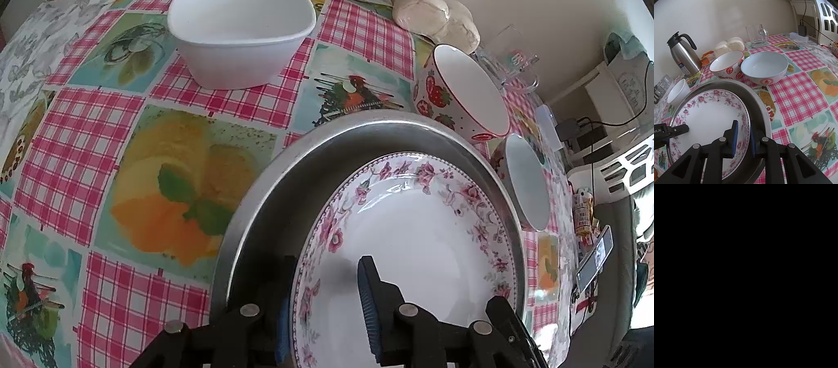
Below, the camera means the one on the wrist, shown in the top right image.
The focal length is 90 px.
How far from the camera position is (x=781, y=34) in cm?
44.8

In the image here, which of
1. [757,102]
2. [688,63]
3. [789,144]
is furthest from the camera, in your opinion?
[688,63]

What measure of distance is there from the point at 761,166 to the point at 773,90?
165 millimetres

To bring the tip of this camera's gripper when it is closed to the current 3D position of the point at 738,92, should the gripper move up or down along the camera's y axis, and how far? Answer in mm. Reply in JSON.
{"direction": "up", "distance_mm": 47}

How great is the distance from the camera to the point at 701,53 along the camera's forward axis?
0.524 meters

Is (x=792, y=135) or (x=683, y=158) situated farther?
(x=792, y=135)

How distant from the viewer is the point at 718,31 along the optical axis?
0.448m

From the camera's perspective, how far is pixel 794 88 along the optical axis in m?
0.188

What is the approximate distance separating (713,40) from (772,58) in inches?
18.57

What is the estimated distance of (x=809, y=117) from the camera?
135 mm

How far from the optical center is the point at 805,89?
0.176 meters

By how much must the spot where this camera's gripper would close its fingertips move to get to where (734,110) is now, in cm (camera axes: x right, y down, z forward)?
(-1.7, -1.5, 2.8)

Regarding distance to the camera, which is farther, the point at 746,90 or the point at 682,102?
the point at 682,102

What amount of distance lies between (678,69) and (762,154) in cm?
78.2

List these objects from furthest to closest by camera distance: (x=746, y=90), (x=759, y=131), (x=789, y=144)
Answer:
(x=746, y=90) → (x=759, y=131) → (x=789, y=144)

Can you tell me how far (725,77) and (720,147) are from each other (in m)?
0.200

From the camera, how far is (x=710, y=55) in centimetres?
40.6

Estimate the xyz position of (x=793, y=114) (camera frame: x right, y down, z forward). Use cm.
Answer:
(9.4, 4.3, 15.0)

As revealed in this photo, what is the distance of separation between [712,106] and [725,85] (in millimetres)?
54

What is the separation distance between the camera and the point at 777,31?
49.4 cm

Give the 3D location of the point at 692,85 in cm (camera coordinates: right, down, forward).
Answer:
(-25.0, -3.7, 34.9)

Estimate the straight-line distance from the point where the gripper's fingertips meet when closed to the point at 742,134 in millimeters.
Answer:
16

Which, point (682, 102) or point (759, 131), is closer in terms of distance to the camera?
point (759, 131)

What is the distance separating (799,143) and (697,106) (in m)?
0.229

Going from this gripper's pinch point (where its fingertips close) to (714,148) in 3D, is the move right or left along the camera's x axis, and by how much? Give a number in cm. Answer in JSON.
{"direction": "left", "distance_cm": 2.2}

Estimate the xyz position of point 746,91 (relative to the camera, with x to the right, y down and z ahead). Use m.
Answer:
(0.000, -0.001, 0.144)

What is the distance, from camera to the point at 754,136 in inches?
3.14
